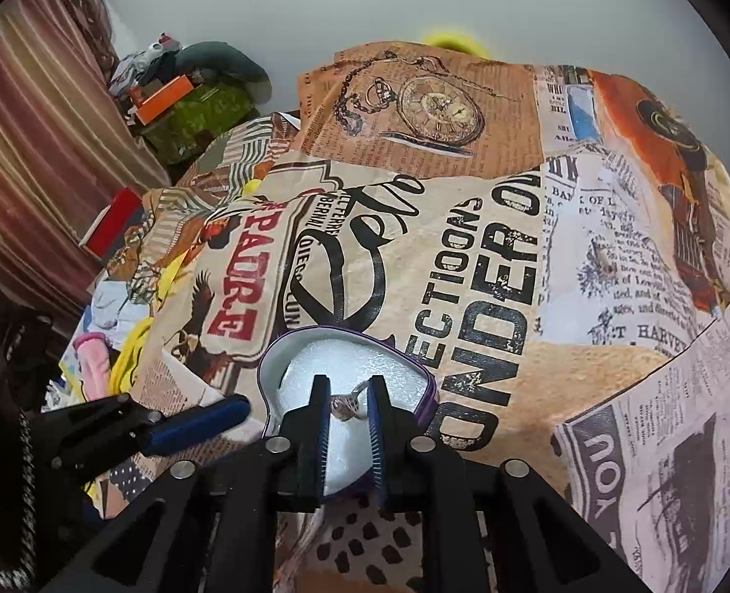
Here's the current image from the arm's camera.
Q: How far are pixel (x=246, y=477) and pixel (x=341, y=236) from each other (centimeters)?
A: 20.4 centimeters
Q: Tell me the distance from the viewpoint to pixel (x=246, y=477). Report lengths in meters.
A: 0.061 meters
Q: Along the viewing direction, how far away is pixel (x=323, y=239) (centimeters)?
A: 24.2 centimeters
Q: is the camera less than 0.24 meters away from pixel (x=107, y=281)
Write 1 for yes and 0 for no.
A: 0
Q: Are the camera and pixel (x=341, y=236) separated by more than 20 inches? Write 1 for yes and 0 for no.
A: 0
